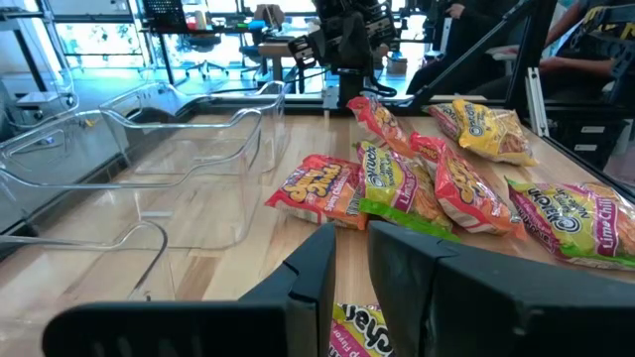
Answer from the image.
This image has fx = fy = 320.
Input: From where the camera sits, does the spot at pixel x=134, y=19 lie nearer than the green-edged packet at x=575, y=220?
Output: no
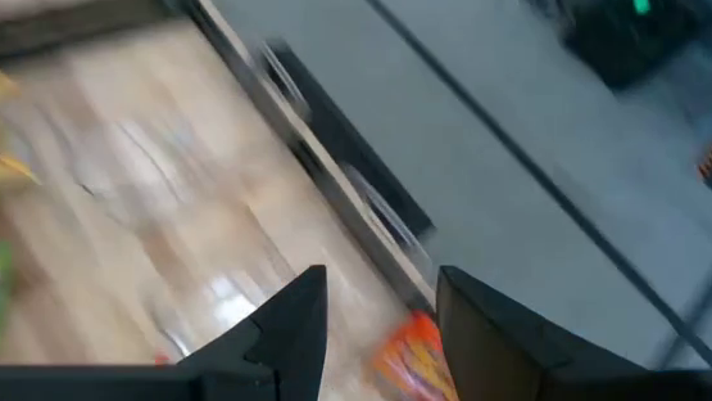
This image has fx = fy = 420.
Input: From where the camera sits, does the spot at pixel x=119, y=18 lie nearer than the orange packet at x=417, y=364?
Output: no
